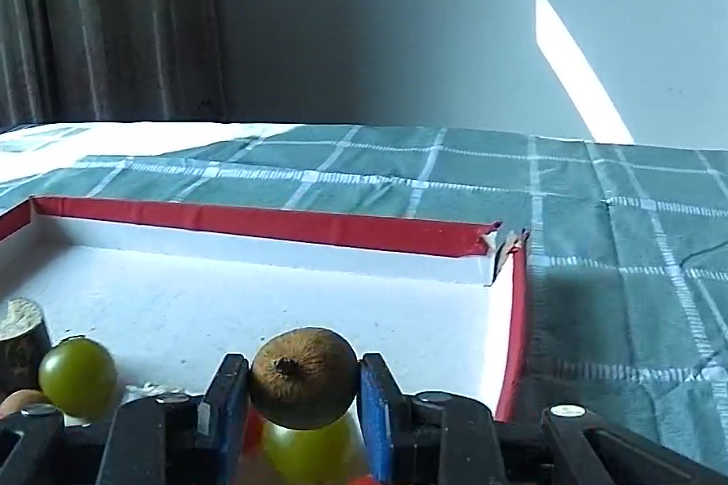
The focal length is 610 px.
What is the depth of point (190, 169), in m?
0.531
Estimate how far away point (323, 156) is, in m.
0.550
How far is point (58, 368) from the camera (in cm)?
23.4
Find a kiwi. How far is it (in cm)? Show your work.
Location: (306, 370)
Opposite edges: (249, 378), (358, 378)
Span in pixels = 358 − 249 = 109 px
Physical span ≈ 2.2 cm
Distance from the camera = focal length × physical span / span in pixels = 610 × 2.2 / 109 = 12.3 cm
